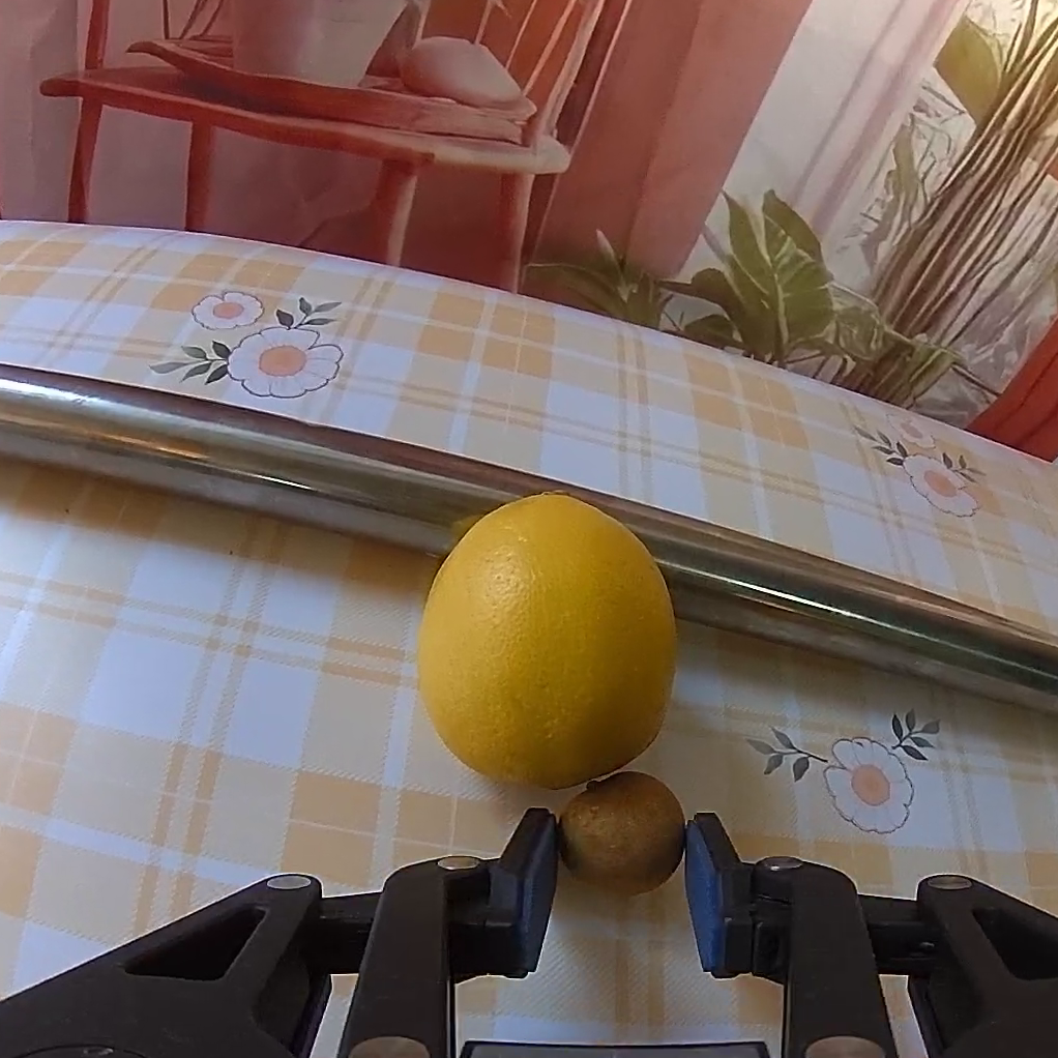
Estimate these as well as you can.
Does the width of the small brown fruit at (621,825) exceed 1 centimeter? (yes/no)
yes

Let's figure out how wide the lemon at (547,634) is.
5.4 centimeters

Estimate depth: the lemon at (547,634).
14.9 centimeters

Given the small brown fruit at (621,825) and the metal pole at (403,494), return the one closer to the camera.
the small brown fruit

